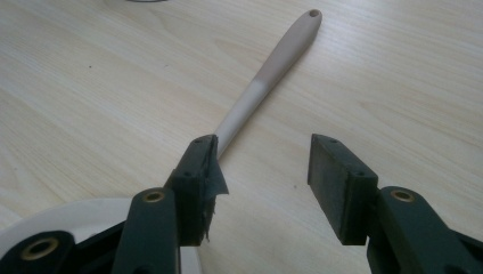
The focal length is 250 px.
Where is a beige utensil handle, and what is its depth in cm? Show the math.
Pixel: (299, 37)
Opposite edges: (256, 74), (272, 87)
Size in pixels = √((272 − 256)² + (87 − 74)²) = 21 px
Real size ≈ 1.7 cm
Distance from the camera = focal length × real size ÷ size in pixels = 250 × 1.7 ÷ 21 = 20.2 cm
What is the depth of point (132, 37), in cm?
24.4
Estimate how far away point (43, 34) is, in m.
0.24
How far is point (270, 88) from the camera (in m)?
0.20
